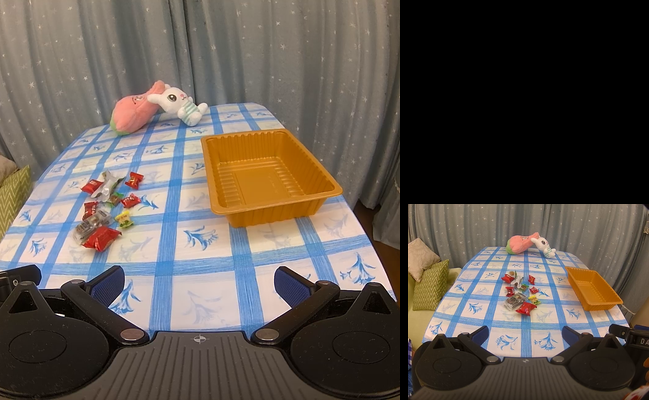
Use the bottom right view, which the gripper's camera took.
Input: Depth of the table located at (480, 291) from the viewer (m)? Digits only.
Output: 0.424
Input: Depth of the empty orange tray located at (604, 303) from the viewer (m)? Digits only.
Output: 0.335
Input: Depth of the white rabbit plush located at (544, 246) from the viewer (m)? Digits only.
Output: 0.663
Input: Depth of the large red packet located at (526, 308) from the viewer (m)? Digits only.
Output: 0.341
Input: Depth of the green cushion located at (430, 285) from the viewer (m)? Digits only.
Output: 0.662
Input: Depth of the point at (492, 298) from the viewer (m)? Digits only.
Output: 0.399
